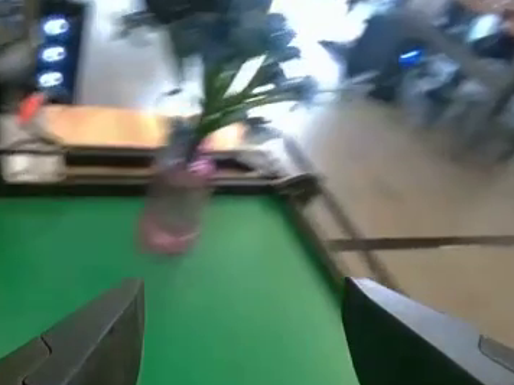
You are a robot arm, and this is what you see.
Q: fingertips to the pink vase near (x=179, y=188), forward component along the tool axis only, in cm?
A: 33.5 cm
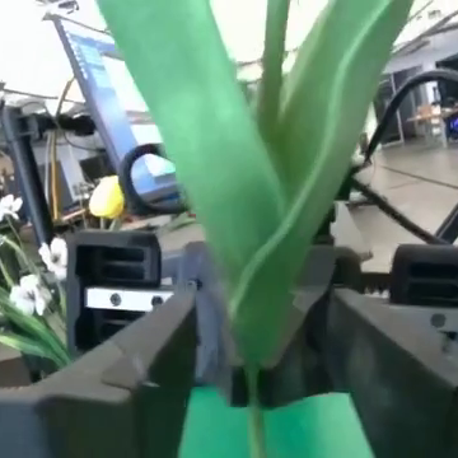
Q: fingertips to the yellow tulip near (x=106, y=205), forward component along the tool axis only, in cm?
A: 30.9 cm
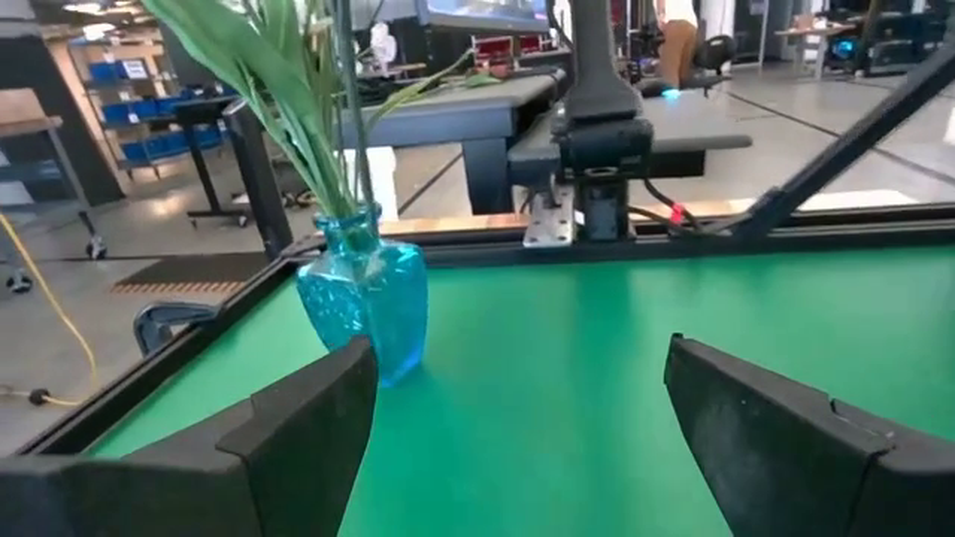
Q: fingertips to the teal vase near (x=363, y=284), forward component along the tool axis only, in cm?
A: 18.6 cm
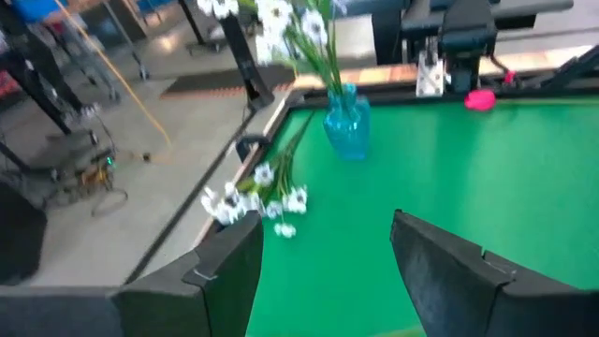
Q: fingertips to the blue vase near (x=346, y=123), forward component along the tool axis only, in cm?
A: 38.3 cm
